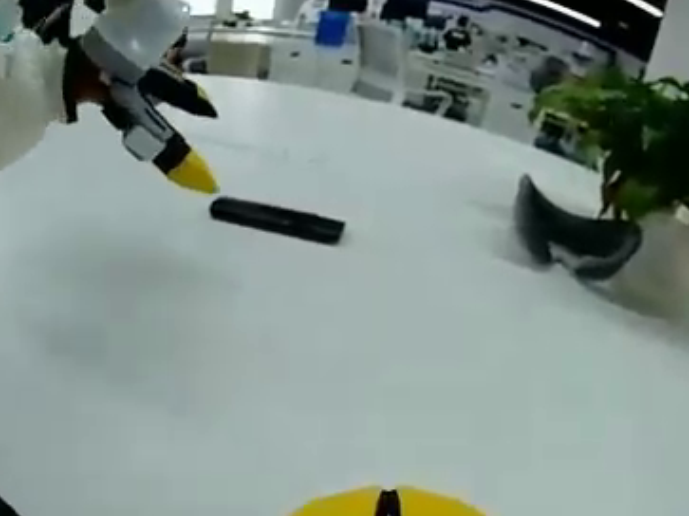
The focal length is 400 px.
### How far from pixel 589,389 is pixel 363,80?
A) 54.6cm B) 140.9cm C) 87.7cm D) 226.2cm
D)

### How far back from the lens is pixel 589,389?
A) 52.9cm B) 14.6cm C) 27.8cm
C)

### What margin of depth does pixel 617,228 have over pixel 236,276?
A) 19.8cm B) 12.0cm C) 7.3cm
C)

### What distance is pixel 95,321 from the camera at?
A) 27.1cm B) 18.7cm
A)

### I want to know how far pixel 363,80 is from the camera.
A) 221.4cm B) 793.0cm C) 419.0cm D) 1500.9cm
A)

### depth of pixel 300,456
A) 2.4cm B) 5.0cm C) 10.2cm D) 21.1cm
D)

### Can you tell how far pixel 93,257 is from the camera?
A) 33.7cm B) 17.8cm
A)

